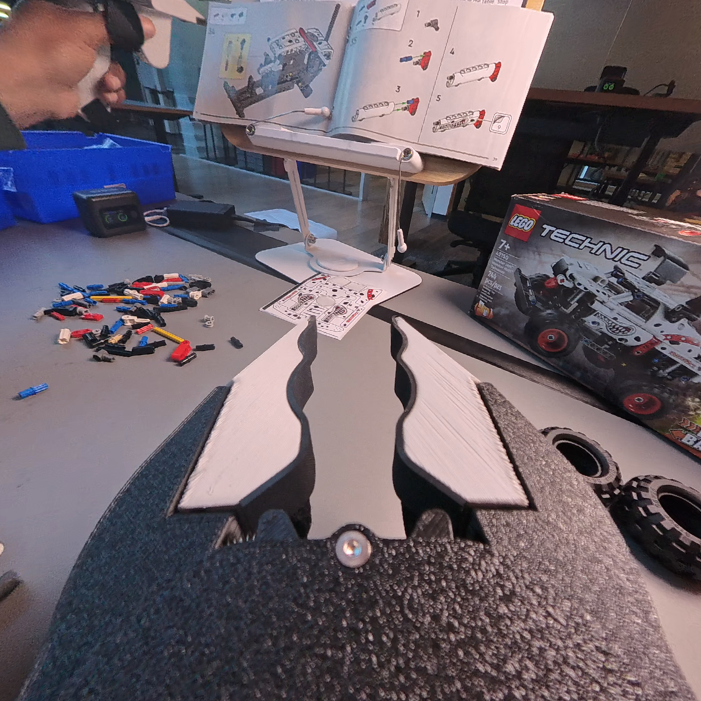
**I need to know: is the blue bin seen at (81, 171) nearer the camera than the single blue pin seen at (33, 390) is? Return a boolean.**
False

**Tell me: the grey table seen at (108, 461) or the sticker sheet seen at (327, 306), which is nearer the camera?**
The grey table

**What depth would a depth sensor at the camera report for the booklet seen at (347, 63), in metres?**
Approximately 0.316 metres

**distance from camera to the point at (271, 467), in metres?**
Approximately 0.070 metres

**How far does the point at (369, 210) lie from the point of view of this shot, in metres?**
Approximately 3.645 metres

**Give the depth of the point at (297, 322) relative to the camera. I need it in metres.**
Approximately 0.348 metres

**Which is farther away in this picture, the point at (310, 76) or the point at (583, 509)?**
The point at (310, 76)

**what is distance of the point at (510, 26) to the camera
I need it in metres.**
Approximately 0.271 metres

